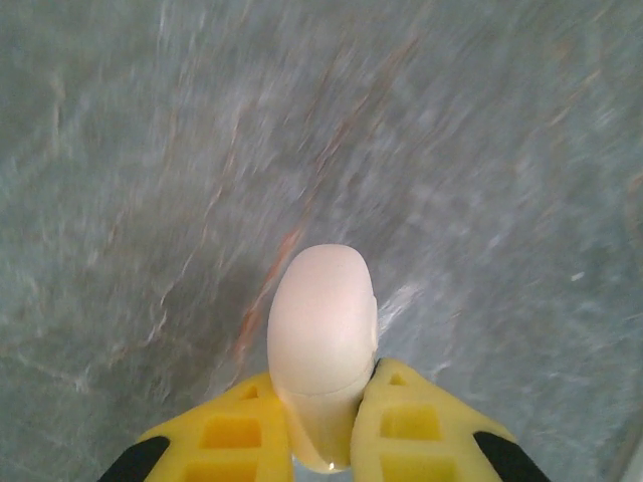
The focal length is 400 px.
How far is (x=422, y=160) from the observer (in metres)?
0.18

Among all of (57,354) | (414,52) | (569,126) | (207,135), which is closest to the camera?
(57,354)

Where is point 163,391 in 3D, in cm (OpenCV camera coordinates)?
(-5.2, 5.0, 13.2)

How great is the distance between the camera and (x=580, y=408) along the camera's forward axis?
0.19 m

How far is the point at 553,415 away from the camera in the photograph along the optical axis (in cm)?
18.8

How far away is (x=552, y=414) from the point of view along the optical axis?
187 mm

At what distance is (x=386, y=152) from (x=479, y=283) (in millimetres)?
74

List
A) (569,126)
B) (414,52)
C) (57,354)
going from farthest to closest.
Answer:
(569,126) → (414,52) → (57,354)

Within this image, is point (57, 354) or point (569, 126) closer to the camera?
point (57, 354)

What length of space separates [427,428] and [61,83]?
0.15 m

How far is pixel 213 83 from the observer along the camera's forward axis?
0.15 meters

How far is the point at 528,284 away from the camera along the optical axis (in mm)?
191

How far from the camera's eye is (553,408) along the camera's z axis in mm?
188

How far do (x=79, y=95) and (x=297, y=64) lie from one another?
8.2 cm

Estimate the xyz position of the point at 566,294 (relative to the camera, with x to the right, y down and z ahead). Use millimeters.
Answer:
(127, 27, 199)

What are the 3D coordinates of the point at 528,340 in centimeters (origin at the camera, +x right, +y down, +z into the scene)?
(10.1, 4.7, 18.7)

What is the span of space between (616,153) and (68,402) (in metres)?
0.29

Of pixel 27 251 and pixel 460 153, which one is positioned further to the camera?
pixel 460 153

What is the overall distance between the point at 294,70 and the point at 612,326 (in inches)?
8.15

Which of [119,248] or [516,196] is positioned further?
[516,196]

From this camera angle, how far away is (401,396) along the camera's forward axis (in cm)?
7.3

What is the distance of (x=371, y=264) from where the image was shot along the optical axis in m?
0.16

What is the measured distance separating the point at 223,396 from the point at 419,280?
114mm
